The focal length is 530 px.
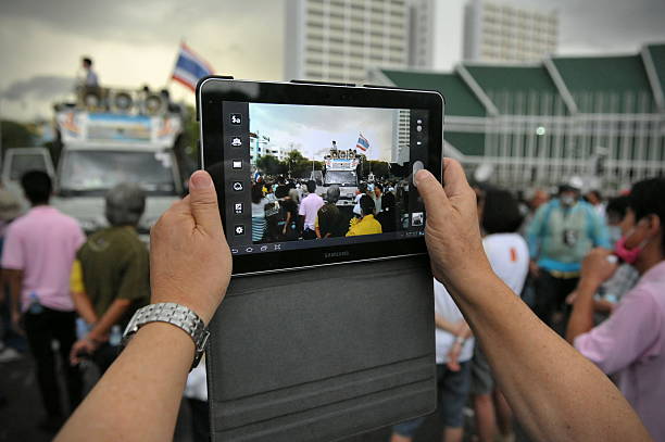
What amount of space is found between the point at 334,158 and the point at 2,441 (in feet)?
13.1

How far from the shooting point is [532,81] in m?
70.9

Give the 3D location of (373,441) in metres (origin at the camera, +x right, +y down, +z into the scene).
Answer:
(0.29, 1.58, 3.81)

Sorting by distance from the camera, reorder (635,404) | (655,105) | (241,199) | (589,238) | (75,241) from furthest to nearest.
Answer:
(655,105) > (589,238) > (75,241) > (635,404) > (241,199)

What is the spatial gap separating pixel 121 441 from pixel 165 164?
775 cm

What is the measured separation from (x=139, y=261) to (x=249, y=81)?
2.58 meters

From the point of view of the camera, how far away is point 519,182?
66.3 metres

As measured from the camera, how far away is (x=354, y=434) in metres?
1.13

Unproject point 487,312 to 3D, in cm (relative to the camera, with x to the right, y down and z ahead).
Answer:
(34, 20, 115)

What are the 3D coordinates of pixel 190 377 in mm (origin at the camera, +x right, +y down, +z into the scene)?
(-671, 740, 2510)

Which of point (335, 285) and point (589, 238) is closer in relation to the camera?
point (335, 285)

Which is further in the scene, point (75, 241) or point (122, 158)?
point (122, 158)

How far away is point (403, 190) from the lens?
3.91 ft

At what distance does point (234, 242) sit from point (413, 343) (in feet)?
1.55

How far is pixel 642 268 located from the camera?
236 cm

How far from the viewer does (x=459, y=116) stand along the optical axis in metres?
71.8

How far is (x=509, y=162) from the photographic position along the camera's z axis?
235 feet

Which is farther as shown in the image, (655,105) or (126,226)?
(655,105)

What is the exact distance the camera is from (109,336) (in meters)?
3.41

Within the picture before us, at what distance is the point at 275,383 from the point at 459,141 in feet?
241

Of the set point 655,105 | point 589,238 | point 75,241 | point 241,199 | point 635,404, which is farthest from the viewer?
point 655,105

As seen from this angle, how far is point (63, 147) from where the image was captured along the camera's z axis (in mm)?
7996

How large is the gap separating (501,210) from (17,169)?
11731 mm
